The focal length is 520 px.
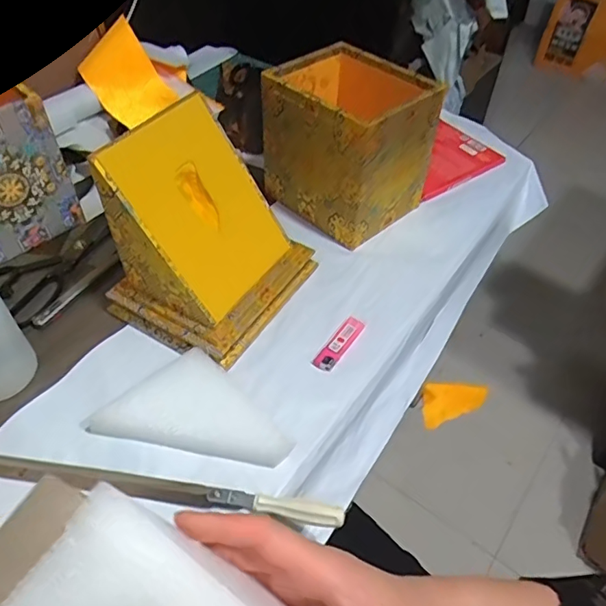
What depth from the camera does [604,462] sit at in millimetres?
1399

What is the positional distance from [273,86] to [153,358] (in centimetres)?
35.3

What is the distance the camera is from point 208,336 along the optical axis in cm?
54.8

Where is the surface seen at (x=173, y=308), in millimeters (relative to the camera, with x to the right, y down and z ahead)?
(-141, 6, 563)

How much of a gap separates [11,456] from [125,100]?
0.62 metres

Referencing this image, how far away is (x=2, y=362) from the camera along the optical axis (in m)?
0.51

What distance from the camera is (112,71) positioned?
0.87 metres

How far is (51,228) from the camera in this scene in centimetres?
68.9

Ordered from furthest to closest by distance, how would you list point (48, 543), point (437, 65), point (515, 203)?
point (437, 65), point (515, 203), point (48, 543)

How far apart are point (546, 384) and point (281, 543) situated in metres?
1.33

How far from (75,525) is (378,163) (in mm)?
501

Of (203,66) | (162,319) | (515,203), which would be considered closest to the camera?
(162,319)

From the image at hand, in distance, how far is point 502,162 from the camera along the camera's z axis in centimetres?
82.0

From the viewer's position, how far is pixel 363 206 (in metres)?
0.64

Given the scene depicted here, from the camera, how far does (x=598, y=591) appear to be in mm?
354

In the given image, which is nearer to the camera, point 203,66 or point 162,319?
point 162,319

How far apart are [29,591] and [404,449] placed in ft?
3.67

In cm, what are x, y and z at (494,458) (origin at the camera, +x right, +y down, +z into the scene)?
(47.0, 38.3, 127.1)

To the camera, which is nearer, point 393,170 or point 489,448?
point 393,170

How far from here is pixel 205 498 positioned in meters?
0.46

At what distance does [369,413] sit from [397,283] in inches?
6.94

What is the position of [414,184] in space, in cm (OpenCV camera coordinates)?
(15.0, -16.0, 69.7)

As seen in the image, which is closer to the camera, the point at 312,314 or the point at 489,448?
the point at 312,314
